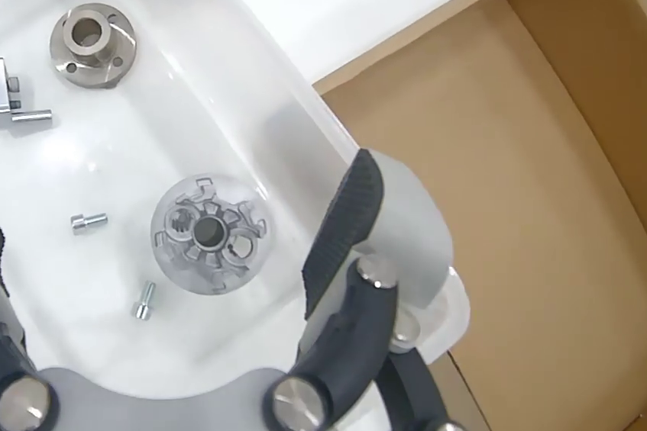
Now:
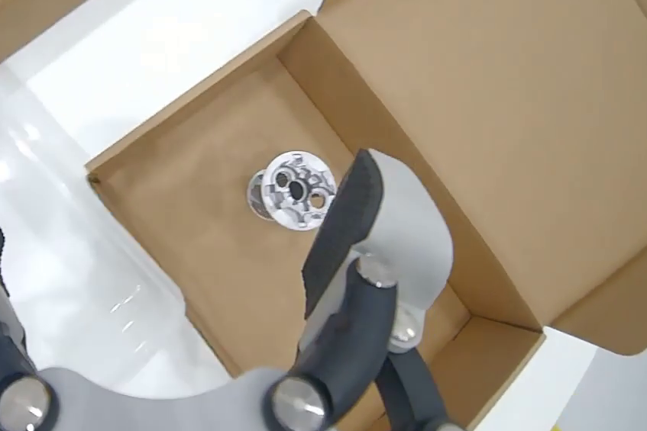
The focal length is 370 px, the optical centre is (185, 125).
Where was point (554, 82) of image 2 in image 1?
out of view
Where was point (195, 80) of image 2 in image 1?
[400, 16]
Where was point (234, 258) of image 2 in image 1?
hidden
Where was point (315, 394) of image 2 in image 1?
on the gripper
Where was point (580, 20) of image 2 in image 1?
out of view
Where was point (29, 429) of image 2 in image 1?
on the gripper
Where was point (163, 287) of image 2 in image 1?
hidden
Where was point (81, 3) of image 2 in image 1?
out of view
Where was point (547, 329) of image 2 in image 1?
out of view
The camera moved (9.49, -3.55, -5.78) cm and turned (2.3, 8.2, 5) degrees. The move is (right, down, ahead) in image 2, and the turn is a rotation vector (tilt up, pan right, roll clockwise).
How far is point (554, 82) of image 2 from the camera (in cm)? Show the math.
Same point in image 1: out of view, so can't triangulate
Depth ~ 25.8 cm
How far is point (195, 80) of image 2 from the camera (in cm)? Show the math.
Same point in image 1: (400, 16)
Lens distortion: small
With the camera's turn undone = (400, 16) rotated by (-2.3, -8.2, -5) degrees = (324, 24)
Disparity in x = 324 - 195 = 129 px
Pixels from centre = 324 - 185 = 139 px
Depth = (focal length * move right - pixels from centre * move ahead) / disparity = (370 * 9.49 - 139 * (-5.78)) / 129 = (3511.3 - (-803.42)) / 129 = 4314.72 / 129 = 33.4 cm
